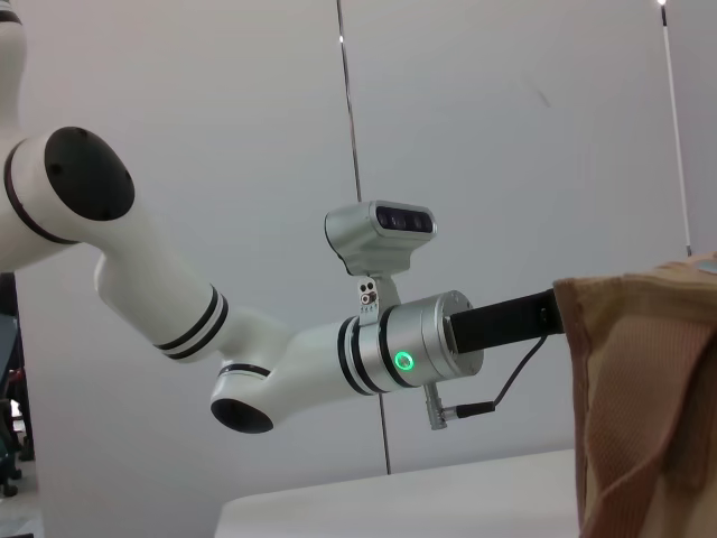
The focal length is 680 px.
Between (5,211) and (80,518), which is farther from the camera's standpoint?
(80,518)

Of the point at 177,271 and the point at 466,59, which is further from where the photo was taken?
the point at 466,59

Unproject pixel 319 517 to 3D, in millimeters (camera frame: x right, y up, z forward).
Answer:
(-51, -272, 753)

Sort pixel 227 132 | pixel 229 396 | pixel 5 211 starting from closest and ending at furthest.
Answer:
pixel 5 211, pixel 229 396, pixel 227 132

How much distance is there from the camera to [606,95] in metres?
0.834

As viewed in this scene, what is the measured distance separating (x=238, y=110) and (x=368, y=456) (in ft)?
1.467

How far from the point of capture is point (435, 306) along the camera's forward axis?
1.563 ft

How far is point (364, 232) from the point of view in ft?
1.575

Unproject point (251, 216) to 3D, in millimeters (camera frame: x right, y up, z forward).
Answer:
(-136, 64, 808)

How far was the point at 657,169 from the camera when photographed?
2.755 feet

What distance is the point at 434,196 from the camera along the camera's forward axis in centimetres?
82.3

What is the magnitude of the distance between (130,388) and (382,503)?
325mm

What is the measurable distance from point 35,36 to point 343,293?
46.1 cm

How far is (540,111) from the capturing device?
2.720ft

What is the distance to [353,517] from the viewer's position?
2.441ft

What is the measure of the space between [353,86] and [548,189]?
268 millimetres

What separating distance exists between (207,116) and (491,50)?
34.8cm

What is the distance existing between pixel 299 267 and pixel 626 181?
414 millimetres

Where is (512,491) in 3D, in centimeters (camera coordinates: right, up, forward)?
(16.4, -24.7, 76.3)

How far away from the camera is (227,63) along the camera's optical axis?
80.2cm

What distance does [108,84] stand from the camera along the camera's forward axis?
2.600 ft

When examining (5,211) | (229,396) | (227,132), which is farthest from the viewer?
(227,132)
